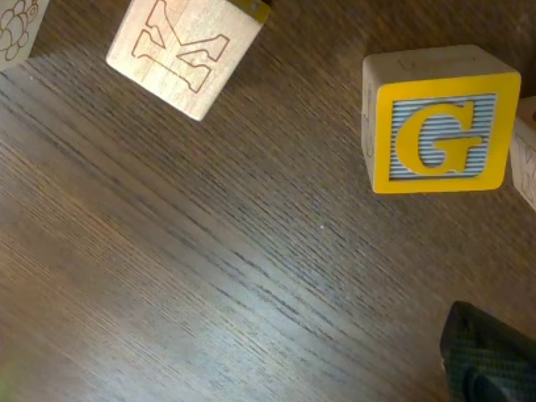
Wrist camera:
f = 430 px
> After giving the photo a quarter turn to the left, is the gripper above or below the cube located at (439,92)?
below
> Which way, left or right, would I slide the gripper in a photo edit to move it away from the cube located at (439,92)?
left
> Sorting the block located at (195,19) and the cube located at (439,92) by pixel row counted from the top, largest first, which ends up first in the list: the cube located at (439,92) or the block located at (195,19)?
the cube
